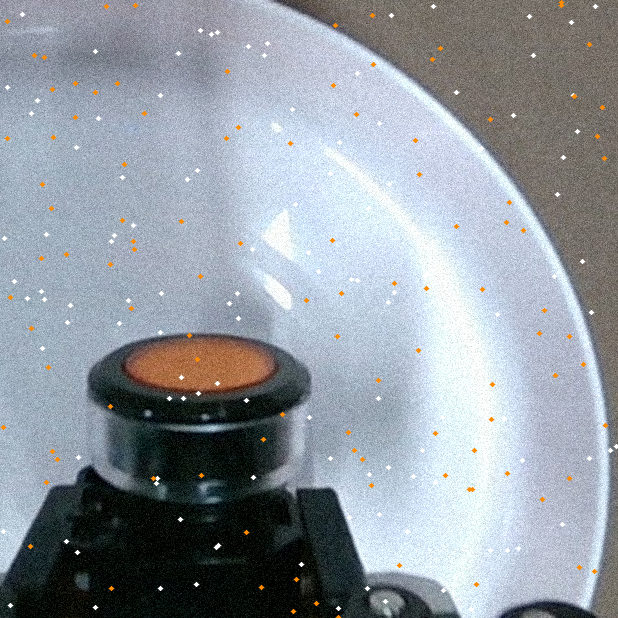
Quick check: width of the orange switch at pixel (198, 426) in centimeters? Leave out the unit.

3.2

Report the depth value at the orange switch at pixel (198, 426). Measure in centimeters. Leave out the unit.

12.2

